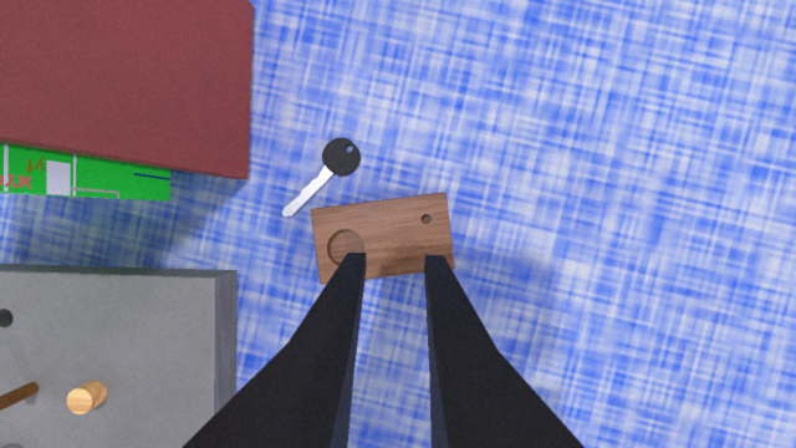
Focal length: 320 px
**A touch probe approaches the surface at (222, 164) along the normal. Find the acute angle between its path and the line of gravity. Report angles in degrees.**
78 deg

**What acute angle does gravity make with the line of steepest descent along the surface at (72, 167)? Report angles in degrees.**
0 deg

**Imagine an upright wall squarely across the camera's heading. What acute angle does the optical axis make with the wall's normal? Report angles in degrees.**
87 deg

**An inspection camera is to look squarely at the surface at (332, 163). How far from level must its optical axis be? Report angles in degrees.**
88 deg

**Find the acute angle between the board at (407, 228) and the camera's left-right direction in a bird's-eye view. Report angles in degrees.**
7 deg

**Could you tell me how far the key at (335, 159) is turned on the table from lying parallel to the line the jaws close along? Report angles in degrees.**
56 deg

